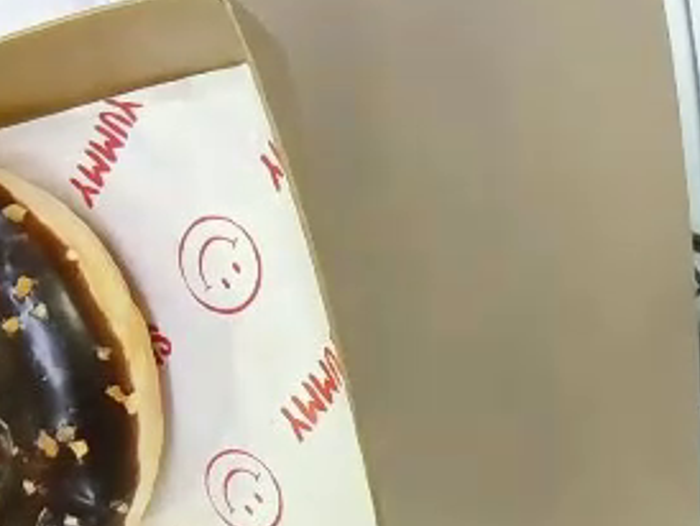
### Estimate how far from the lens pixel [583, 218] is.
About 45.5 centimetres

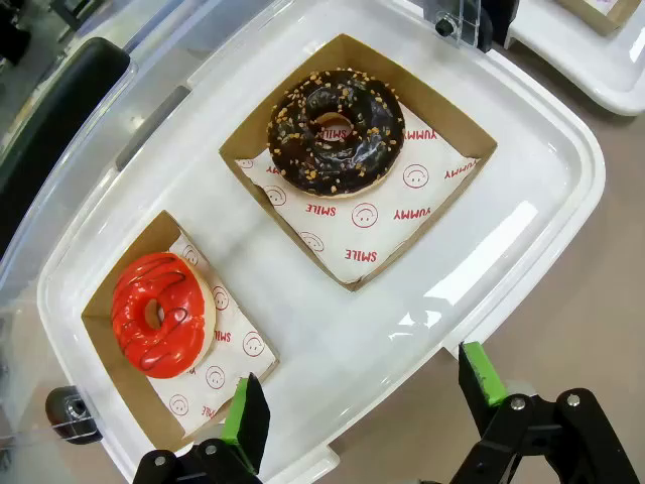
### Estimate how far from the lens pixel [155, 400] is.
About 26.1 centimetres

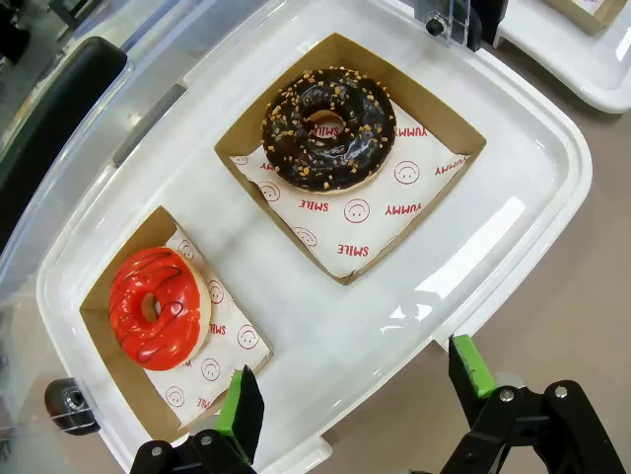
### Estimate how far from the lens pixel [257, 377] is.
About 24.8 centimetres

